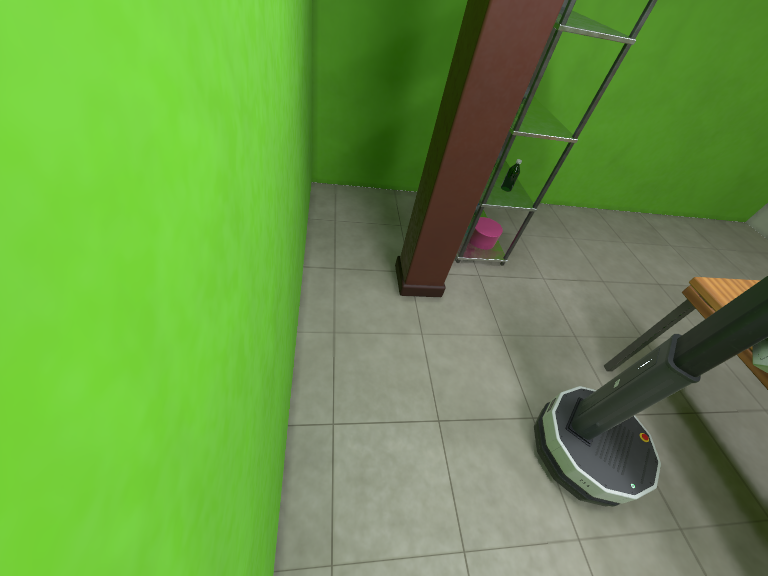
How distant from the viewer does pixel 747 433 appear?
87.93 inches

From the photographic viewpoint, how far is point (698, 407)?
7.579ft

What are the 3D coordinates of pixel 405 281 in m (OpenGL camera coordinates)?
(0.156, 0.047, -2.469)

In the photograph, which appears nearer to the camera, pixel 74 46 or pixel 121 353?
pixel 74 46

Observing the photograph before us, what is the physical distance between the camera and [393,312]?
2443 millimetres

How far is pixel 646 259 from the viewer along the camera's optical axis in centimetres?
342.1

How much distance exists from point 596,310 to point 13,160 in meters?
3.272

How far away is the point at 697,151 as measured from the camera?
11.562 feet

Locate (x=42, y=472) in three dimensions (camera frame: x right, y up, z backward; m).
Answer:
(-0.197, -0.106, -0.196)

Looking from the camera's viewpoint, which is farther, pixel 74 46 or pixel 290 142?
pixel 290 142

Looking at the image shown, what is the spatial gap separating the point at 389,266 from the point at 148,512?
2.479 metres

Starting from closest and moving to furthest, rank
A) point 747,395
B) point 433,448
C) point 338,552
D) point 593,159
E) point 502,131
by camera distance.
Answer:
point 338,552 < point 502,131 < point 433,448 < point 747,395 < point 593,159

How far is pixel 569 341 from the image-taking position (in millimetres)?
2524

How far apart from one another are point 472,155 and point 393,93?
1.484 m

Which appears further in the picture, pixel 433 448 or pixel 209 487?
pixel 433 448

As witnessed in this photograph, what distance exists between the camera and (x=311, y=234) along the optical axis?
9.410ft

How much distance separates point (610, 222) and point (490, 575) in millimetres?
3678

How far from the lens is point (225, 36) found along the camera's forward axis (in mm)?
497

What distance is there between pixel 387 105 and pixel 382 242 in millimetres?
1174

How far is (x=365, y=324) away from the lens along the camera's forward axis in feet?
7.654

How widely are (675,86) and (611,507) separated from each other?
3476 millimetres

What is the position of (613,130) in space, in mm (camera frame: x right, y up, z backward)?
(2208, 1515, -3271)

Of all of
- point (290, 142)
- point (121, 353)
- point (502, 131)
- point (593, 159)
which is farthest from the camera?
point (593, 159)
